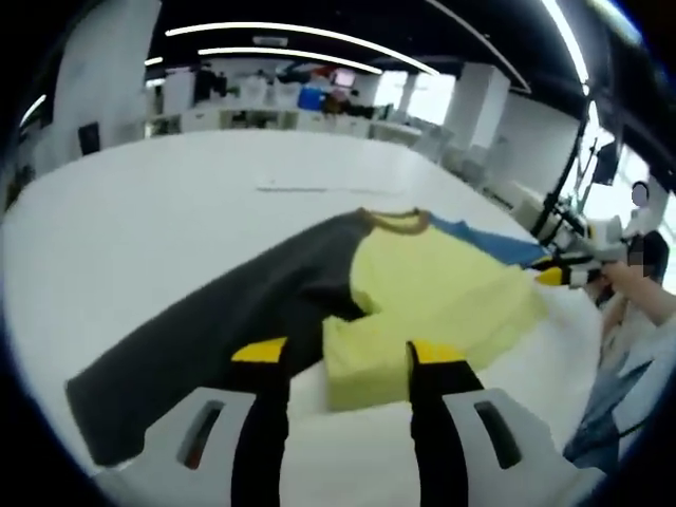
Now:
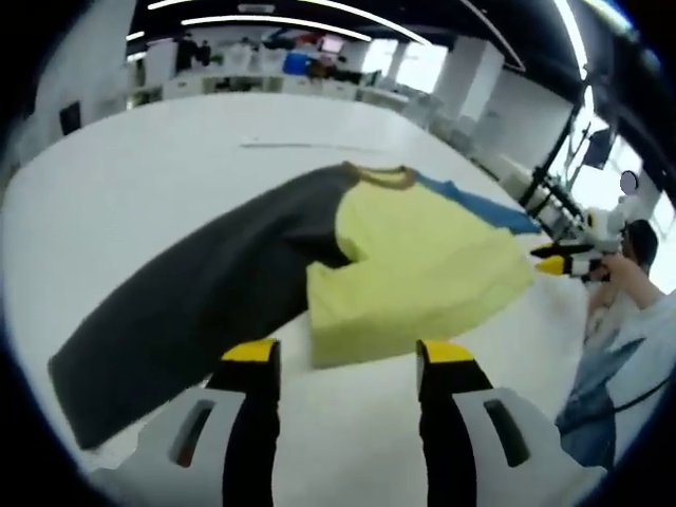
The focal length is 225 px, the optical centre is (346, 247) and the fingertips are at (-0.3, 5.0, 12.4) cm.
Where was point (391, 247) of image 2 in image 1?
[404, 296]
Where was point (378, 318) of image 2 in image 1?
[390, 366]
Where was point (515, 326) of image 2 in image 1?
[525, 363]
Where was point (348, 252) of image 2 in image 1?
[362, 305]
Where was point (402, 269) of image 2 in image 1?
[414, 318]
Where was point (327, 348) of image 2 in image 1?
[341, 394]
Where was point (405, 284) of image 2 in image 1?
[416, 333]
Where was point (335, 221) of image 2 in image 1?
[350, 272]
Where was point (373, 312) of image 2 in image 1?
[385, 361]
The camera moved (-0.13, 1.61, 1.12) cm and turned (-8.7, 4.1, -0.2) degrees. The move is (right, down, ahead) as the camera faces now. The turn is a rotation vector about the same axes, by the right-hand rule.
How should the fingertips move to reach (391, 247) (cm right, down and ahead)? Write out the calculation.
Match in image 1: (404, 296)
Lens distortion: too large to triangulate
Depth ≈ 22.1 cm
Right of the camera = (x − centre x) × depth / focal length = (391 − 346) × 22.1 / 225 = 4.4 cm
Down from the camera = (y − centre y) × depth / focal length = (247 − 247) × 22.1 / 225 = 0.0 cm
Offset = (right, down, depth) − fingertips = (4.4, 0.0, 22.1) − (-0.3, 5.0, 12.4) = (4.7, -5.0, 9.7) cm
Between the fingers? no
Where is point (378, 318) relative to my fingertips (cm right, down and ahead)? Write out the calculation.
Match in image 1: (390, 366)
Lens distortion: too large to triangulate
Depth ≈ 15.1 cm
Right of the camera ≈ 2.2 cm
Down from the camera ≈ 5.0 cm
Offset = (right, down, depth) − fingertips = (2.2, 5.0, 15.1) − (-0.3, 5.0, 12.4) = (2.5, 0.0, 2.7) cm
Between the fingers? no
